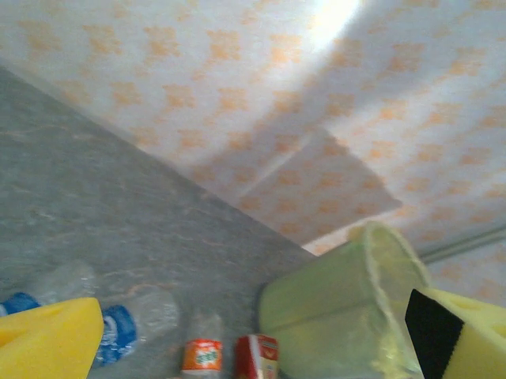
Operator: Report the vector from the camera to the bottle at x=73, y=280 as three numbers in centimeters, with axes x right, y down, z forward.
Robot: (-21.8, 11.2, 38.2)
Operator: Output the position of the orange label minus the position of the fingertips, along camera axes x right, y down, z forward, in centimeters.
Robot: (-7.1, 21.1, 37.1)
